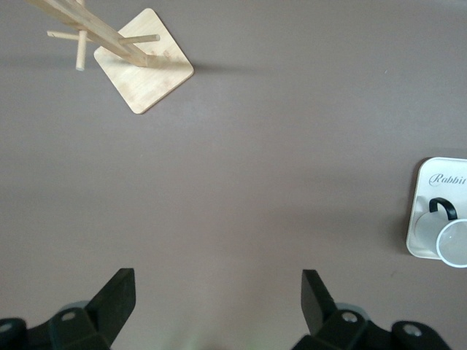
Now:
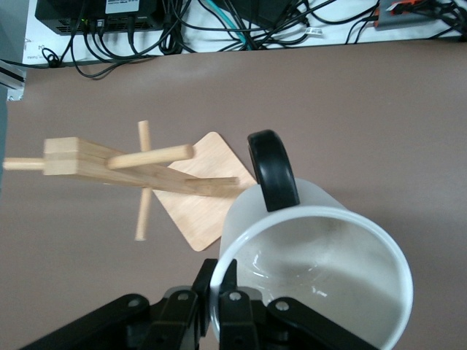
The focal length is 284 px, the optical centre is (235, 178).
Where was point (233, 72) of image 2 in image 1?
out of view
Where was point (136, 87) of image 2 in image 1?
out of view
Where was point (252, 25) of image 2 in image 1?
out of view
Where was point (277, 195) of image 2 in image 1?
moved
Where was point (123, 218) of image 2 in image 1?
[72, 85]
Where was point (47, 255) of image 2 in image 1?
[3, 117]
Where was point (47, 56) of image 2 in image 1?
out of view
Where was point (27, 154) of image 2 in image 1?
out of view
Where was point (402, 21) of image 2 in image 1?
out of view
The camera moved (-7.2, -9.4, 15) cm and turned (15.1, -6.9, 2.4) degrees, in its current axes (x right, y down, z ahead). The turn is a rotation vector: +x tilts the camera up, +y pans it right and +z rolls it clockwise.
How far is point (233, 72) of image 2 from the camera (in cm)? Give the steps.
Same point in image 1: out of view, so can't triangulate
Estimated depth ≈ 52.3 cm
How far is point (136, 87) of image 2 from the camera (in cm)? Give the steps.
Same point in image 1: out of view, so can't triangulate
Estimated depth ≈ 55.6 cm
